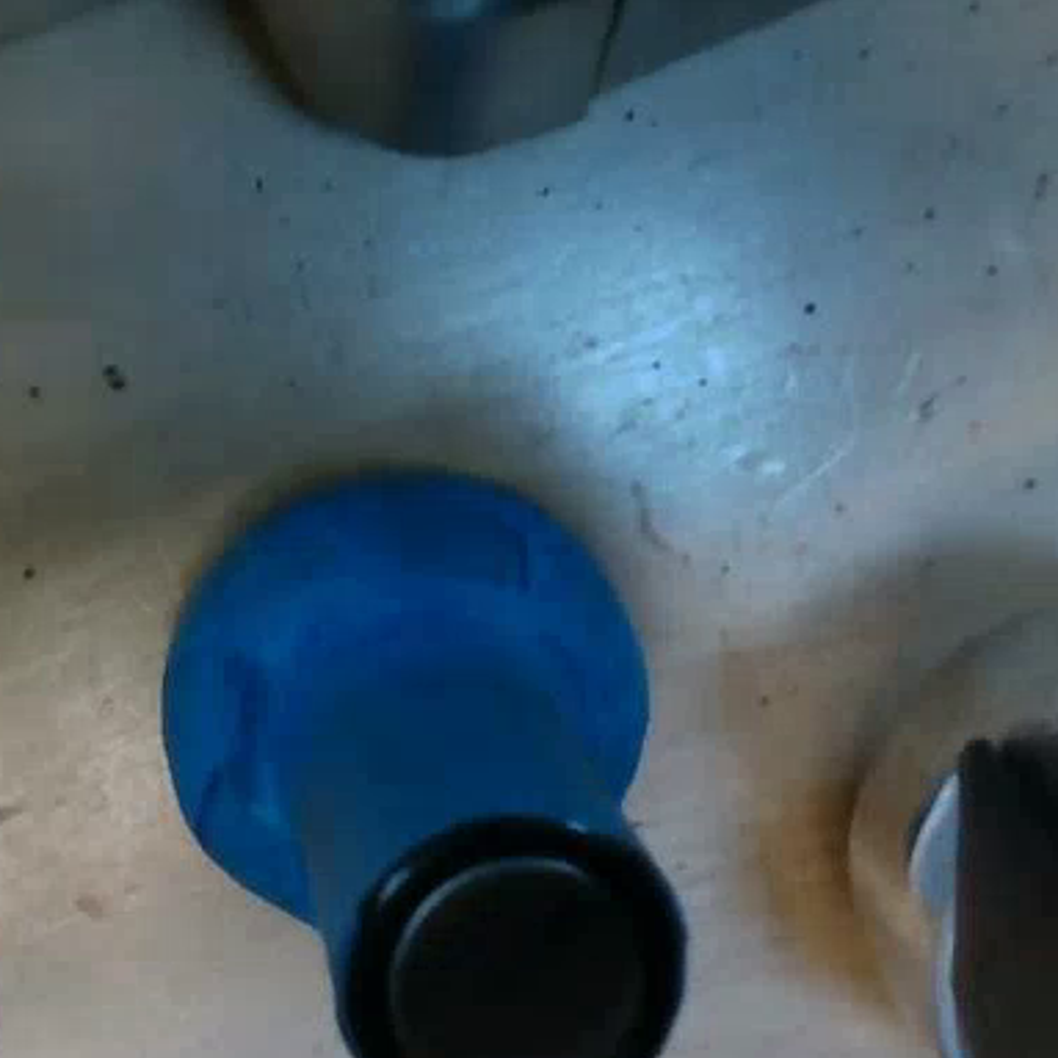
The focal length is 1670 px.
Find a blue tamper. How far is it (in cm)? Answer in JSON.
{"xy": [404, 703], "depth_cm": 13.7}
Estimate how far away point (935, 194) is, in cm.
18.1
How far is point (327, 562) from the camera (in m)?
0.16
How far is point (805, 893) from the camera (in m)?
0.19
